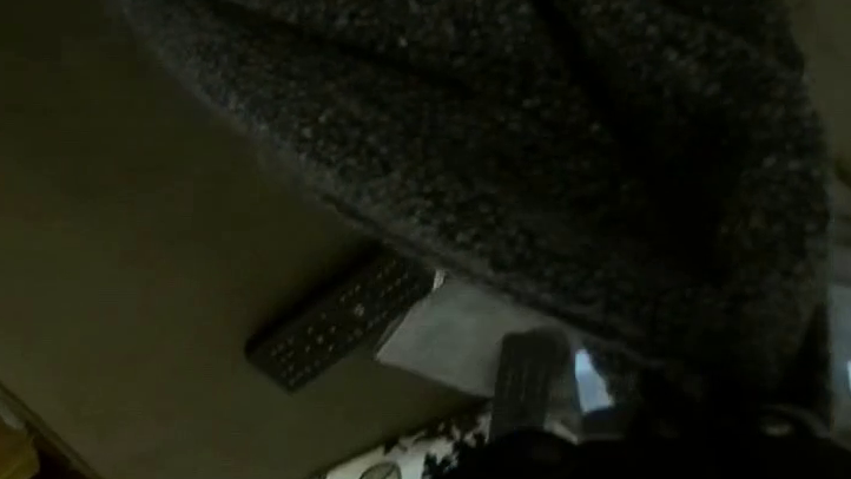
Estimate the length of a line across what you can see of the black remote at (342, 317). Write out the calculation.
Actual size ≈ 5.5 cm
Opposite edges: (321, 287), (360, 343)
Size in pixels = √((360 - 321)² + (343 - 287)²) = 68 px
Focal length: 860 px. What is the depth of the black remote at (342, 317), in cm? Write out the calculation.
Depth = focal length × actual size / size in pixels = 860 × 5.5 / 68 = 69.6 cm
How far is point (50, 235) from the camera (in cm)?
59.1
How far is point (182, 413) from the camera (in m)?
0.700
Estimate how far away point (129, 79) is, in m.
0.554
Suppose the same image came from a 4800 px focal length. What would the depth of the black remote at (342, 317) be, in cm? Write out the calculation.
Depth = focal length × actual size / size in pixels = 4800 × 5.5 / 68 = 388.2 cm
